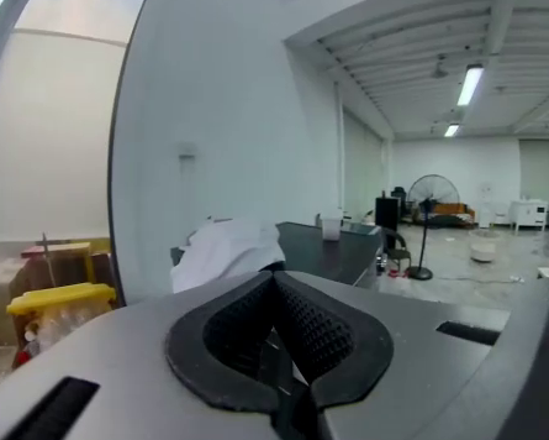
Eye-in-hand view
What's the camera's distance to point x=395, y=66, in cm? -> 171.1 centimeters
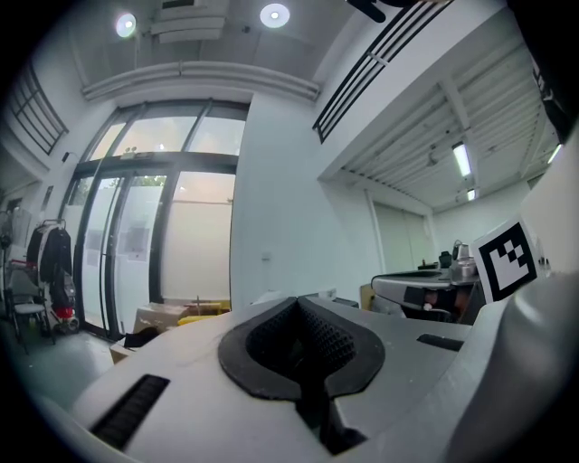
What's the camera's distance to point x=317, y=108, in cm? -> 251.3 centimeters
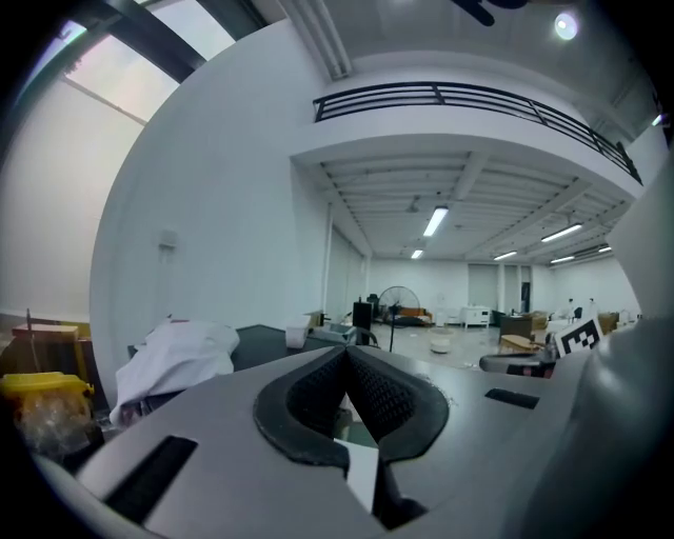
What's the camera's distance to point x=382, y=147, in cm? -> 127.9 centimeters
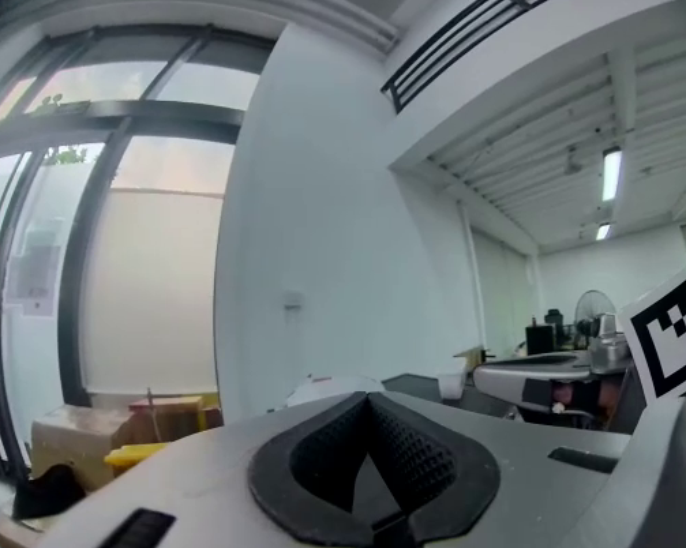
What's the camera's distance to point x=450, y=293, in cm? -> 173.8 centimeters
